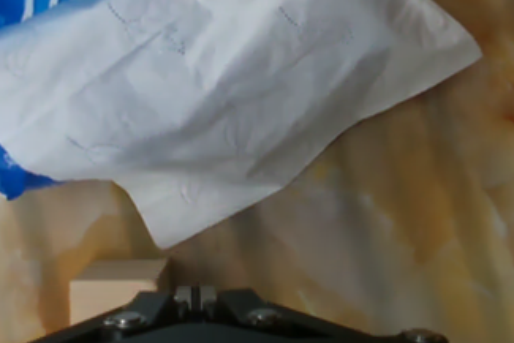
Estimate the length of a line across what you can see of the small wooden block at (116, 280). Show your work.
Physical span ≈ 3.5 cm
Edge pixels: (69, 298), (166, 263)
Span in the image = sqrt((166 - 69)^2 + (298 - 263)^2) = 103 px
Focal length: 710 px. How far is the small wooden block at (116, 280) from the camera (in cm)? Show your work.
Distance = focal length * physical span / span in the image = 710 * 3.5 / 103 = 24.1 cm
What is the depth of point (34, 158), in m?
0.228
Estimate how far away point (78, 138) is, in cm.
22.5
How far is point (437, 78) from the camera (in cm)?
24.7
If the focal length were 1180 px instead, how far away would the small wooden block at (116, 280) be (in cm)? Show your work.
Distance = focal length * physical span / span in the image = 1180 * 3.5 / 103 = 40.1 cm
